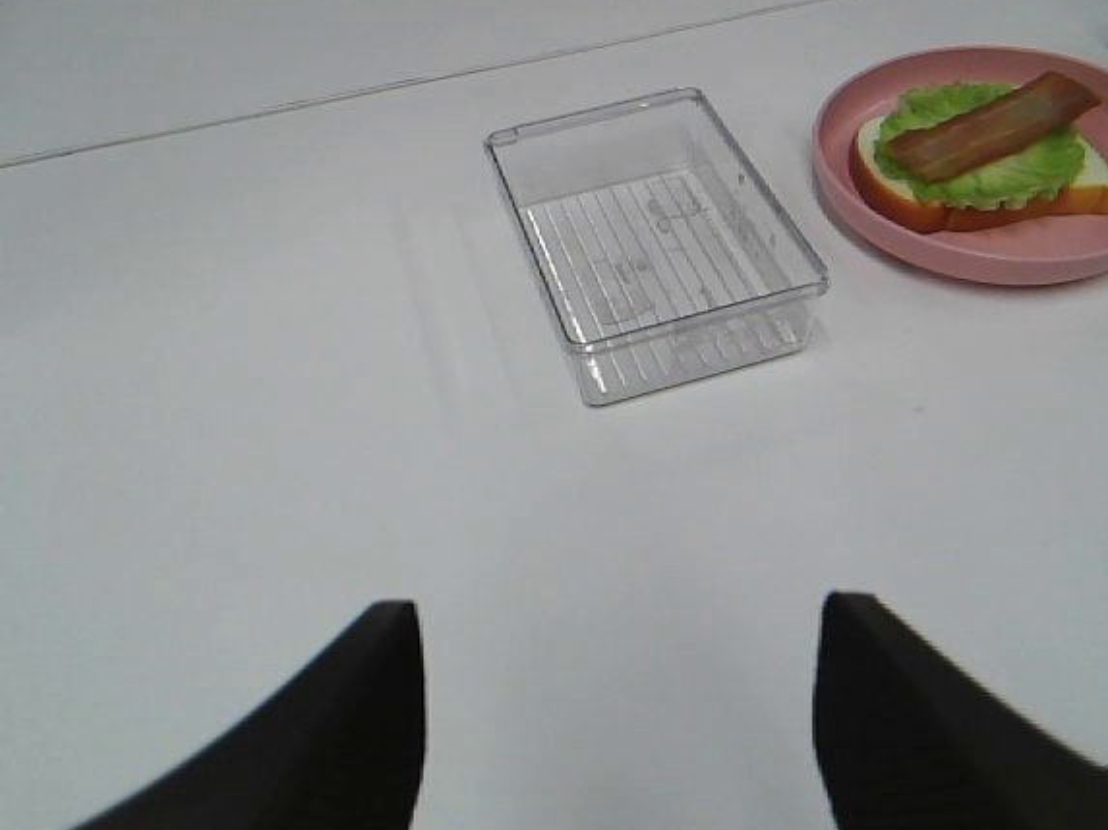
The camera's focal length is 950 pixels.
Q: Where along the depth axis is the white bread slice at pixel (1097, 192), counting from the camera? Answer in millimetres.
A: 535 mm
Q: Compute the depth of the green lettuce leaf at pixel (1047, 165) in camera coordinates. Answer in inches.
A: 21.2 in
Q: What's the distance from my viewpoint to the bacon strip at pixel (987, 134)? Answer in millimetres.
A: 552 mm
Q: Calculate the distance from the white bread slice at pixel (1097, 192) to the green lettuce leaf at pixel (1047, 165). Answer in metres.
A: 0.031 m
